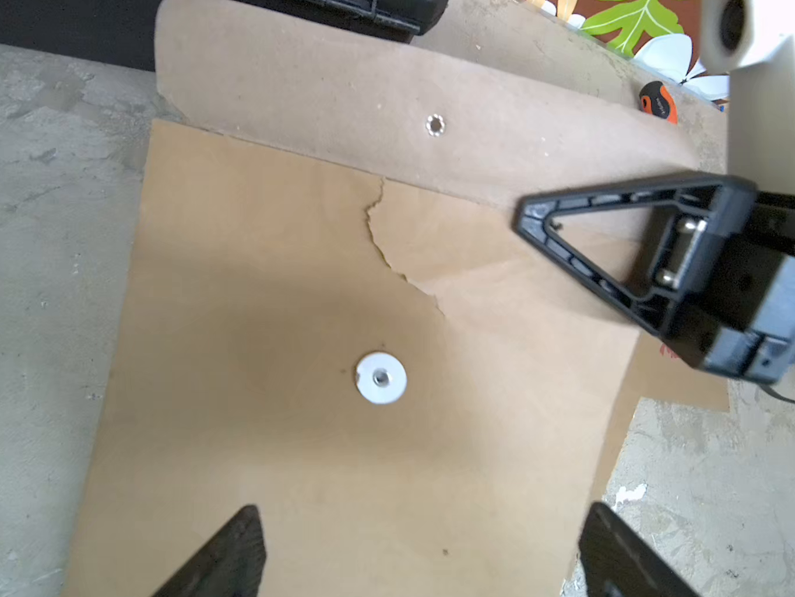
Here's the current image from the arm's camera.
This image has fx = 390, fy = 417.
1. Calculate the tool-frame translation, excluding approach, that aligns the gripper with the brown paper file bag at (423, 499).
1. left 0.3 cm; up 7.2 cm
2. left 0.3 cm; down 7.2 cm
2
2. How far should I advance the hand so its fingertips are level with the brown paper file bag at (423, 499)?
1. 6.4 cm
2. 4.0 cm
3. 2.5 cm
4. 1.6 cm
1
